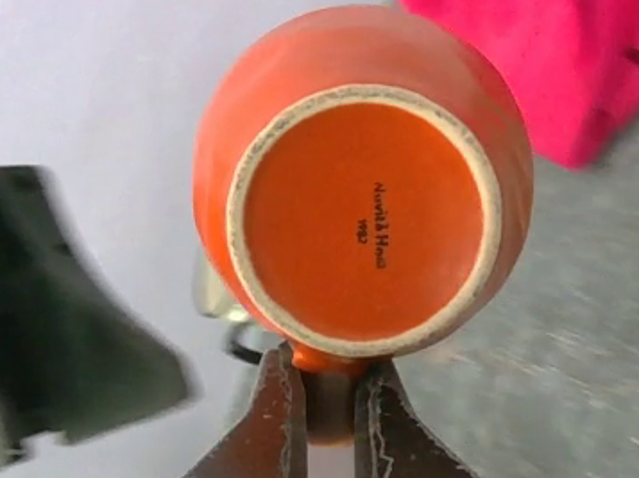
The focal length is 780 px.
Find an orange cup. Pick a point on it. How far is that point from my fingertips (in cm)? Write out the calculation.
Where the fingertips would meet: pixel (336, 365), depth ≈ 15.0 cm
Orange cup: pixel (362, 187), depth ≈ 10.2 cm
Ahead = object depth − fingertip depth = 10.2 − 15.0 = -4.8 cm
Right of the fingertips ≈ 0.4 cm
Down from the fingertips ≈ -2.9 cm
Distance = √(ahead² + right² + down²) = √((-4.8)² + 0.4² + (-2.9)²) = 5.6 cm
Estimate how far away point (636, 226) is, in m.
0.37
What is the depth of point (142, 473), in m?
0.82
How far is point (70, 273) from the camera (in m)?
0.24
